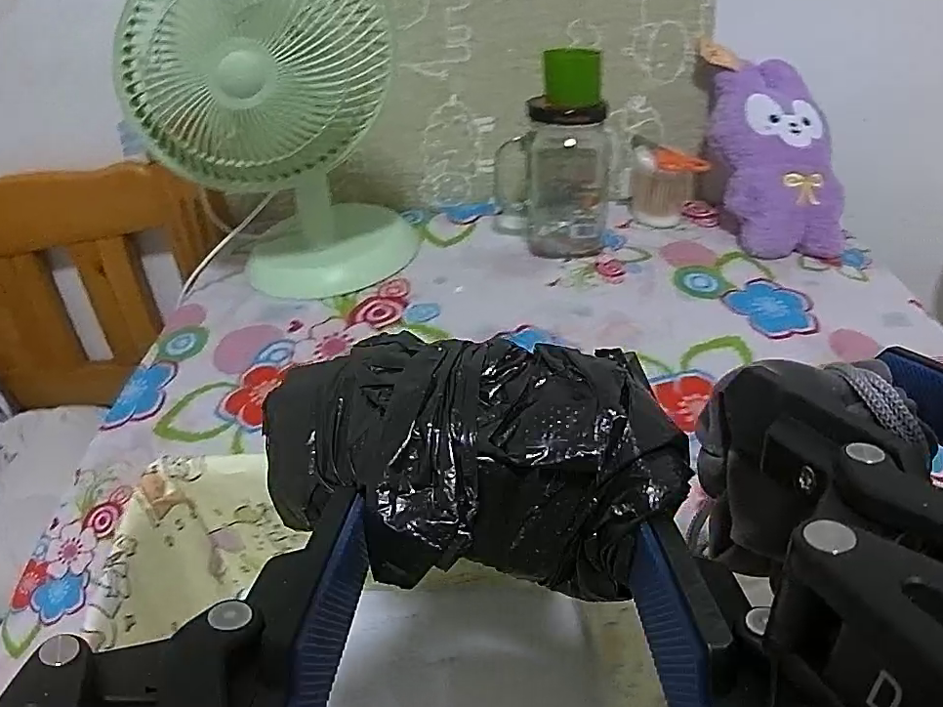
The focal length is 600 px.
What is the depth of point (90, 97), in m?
0.545
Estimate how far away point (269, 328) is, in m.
0.474
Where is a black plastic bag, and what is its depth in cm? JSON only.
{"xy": [527, 465], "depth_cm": 10.7}
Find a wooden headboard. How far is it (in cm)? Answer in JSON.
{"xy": [7, 314], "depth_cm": 67.0}
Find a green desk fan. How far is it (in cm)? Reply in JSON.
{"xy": [251, 50], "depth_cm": 34.3}
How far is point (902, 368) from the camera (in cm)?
12.5
